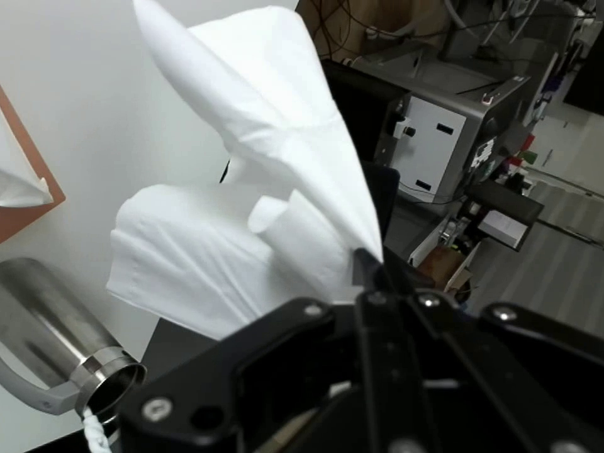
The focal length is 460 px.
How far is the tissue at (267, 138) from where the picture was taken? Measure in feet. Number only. 0.5
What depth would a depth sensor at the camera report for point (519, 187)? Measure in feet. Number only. 11.8
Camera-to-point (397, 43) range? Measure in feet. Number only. 8.7
